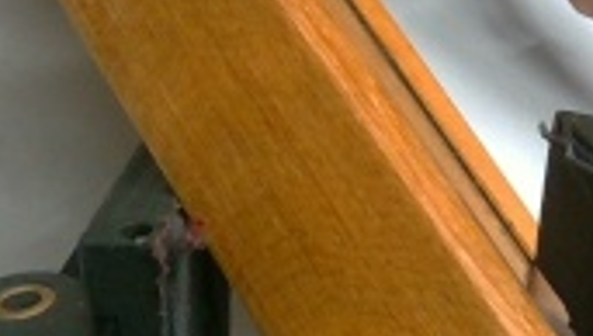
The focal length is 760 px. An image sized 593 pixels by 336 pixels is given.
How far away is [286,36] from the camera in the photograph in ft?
0.255

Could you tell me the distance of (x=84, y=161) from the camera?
0.152 m

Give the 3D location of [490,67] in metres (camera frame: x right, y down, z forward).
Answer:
(0.062, -0.032, 0.237)

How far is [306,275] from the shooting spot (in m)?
0.078

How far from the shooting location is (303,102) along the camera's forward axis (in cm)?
7.7

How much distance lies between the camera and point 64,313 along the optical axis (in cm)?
6.8

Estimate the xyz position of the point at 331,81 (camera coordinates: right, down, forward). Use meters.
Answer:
(0.004, -0.009, 0.077)

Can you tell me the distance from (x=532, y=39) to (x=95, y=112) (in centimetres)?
16.1

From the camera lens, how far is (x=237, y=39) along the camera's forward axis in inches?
3.11

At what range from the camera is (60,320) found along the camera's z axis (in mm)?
67

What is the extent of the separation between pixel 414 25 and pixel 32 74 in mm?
117

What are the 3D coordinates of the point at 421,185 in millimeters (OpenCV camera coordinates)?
(13, 2, 76)

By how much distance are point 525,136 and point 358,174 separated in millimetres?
163

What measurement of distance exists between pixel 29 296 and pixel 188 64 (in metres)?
0.028

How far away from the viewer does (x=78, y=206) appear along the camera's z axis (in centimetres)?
14.7

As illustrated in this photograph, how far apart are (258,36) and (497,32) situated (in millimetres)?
187

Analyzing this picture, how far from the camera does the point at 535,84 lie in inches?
9.58
